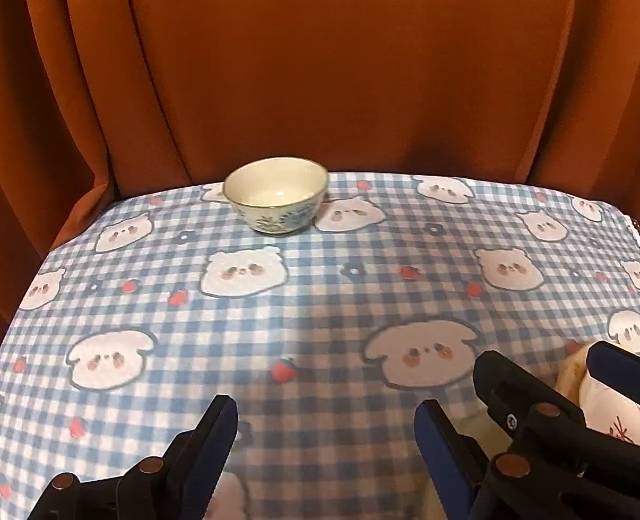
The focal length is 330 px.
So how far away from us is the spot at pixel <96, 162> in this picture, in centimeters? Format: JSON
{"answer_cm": 40.5}
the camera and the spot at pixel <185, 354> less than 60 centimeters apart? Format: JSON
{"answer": true}
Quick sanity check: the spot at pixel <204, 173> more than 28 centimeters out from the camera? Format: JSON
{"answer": true}
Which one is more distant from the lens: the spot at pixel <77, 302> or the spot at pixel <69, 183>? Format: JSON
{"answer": "spot at pixel <69, 183>"}
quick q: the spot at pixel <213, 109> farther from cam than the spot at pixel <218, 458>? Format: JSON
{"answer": true}
